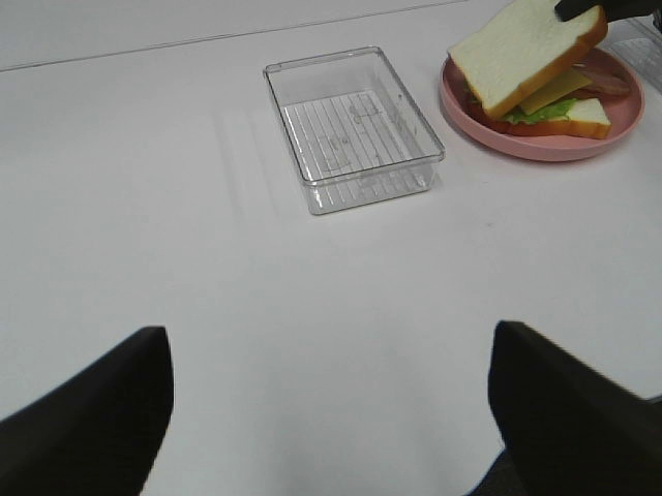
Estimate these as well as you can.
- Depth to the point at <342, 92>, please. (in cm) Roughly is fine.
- It's roughly 59cm from the lens.
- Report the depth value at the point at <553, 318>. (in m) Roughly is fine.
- Around 0.40m.
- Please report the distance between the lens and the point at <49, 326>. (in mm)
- It's about 403mm away.
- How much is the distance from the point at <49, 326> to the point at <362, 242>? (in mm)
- roughly 261mm
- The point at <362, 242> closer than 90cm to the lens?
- yes
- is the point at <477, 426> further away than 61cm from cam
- no
